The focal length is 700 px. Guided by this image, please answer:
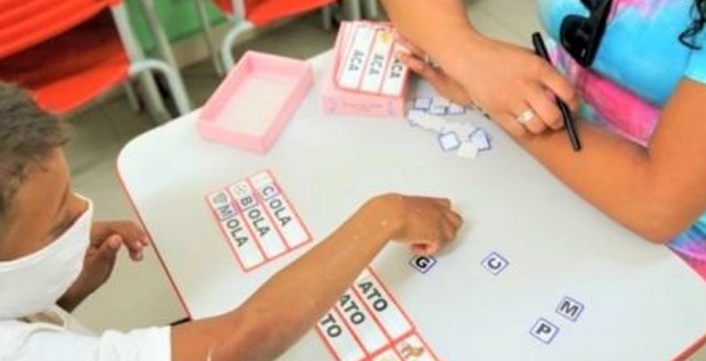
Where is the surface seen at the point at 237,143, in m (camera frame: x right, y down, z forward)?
(-0.18, -0.06, 1.12)

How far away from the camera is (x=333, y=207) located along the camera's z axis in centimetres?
104

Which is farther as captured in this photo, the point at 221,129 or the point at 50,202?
the point at 221,129

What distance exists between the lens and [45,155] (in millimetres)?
819

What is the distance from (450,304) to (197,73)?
202 centimetres

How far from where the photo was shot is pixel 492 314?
91 centimetres

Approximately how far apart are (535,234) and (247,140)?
0.46 metres

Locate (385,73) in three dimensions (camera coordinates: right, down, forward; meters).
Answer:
(0.05, -0.18, 1.15)

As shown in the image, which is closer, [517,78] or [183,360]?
[183,360]

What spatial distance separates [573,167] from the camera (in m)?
0.97

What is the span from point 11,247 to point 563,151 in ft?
2.35

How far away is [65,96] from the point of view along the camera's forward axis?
187 centimetres

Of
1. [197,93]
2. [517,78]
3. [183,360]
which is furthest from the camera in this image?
[197,93]

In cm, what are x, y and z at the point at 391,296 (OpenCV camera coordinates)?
(5, 15, 94)

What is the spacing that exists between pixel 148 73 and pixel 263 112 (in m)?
1.19

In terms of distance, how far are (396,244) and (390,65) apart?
321mm

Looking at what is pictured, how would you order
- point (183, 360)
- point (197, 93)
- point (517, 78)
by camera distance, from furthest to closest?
point (197, 93), point (517, 78), point (183, 360)

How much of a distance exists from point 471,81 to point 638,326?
41 cm

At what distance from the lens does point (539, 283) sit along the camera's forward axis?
931 mm

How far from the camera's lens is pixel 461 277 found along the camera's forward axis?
0.95m

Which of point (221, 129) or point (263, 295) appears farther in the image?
point (221, 129)

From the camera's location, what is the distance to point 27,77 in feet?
6.30

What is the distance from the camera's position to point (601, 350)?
0.87m
